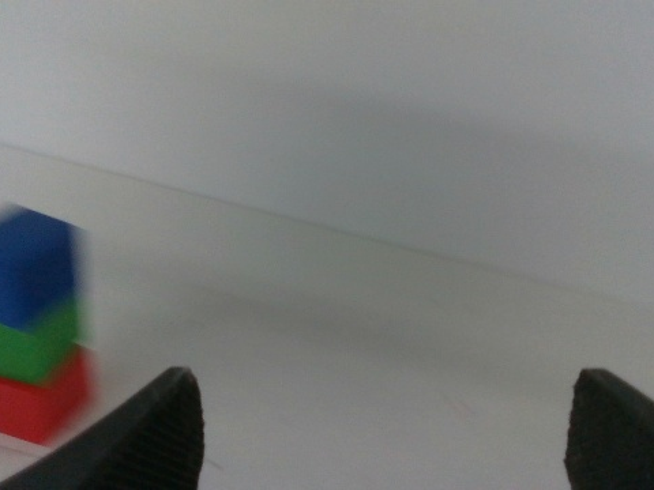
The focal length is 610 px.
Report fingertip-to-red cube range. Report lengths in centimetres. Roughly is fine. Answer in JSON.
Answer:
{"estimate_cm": 36}
